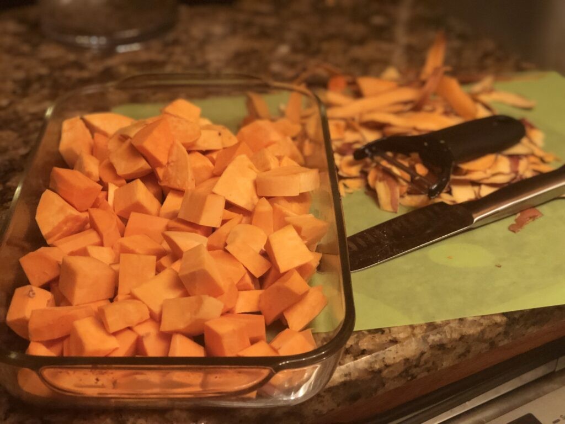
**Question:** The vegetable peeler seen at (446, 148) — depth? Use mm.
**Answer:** About 617 mm.

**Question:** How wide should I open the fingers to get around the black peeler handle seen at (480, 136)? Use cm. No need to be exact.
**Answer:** About 3 cm.

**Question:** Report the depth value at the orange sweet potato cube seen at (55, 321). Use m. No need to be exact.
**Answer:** About 0.48 m.

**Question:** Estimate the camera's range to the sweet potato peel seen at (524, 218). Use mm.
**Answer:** About 602 mm.

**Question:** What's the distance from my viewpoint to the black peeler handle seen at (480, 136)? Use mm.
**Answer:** About 639 mm.

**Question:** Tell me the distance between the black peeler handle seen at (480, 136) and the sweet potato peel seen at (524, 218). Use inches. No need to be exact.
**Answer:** About 3 in.

